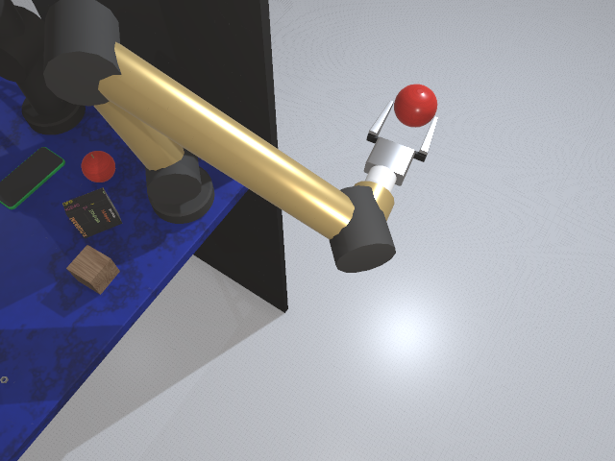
Please report the distance between the lens and the surface at column 94, row 19. Roughly is fine. Spell it out.
sixty-seven centimetres
How far away from the viewer does the surface at column 371, row 263 sit? Roughly is fine. Spell it out.
eighty-one centimetres
Tell me which of the phone at column 29, row 177 and the block at column 93, row 269 is more distant from the lens.
the phone
What's the distance to the surface at column 117, row 150 from the camera position? Roughly is fine. Spell it out.
one hundred eight centimetres
How far is the box at column 92, row 212 from me, looking through this camera? Roughly is fine. Spell it out.
ninety-four centimetres
